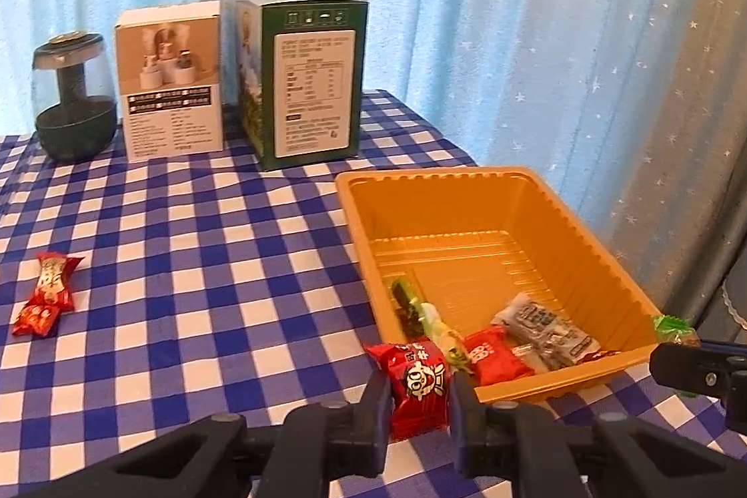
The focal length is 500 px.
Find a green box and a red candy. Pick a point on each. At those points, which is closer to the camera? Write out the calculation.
Green box: at (296, 39), depth ≈ 49.6 cm
Red candy: at (419, 373), depth ≈ 14.8 cm
Compare the depths: 14.8 < 49.6
Closer to the camera: red candy
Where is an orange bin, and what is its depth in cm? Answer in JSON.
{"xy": [477, 237], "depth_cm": 52.2}
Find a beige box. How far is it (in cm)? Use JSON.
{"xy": [167, 47], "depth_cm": 50.3}
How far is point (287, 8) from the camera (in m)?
0.469
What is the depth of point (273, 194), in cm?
53.1
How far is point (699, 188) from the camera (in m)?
1.110
